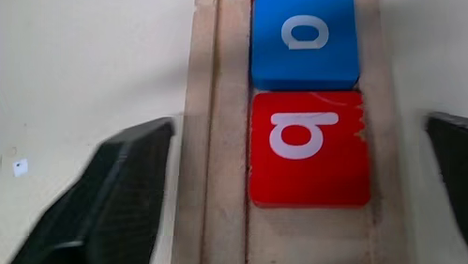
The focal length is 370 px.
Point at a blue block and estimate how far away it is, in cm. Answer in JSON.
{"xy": [305, 51], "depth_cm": 10.9}
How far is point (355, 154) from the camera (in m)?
0.096
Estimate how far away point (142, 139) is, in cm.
7.8
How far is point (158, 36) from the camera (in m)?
0.124
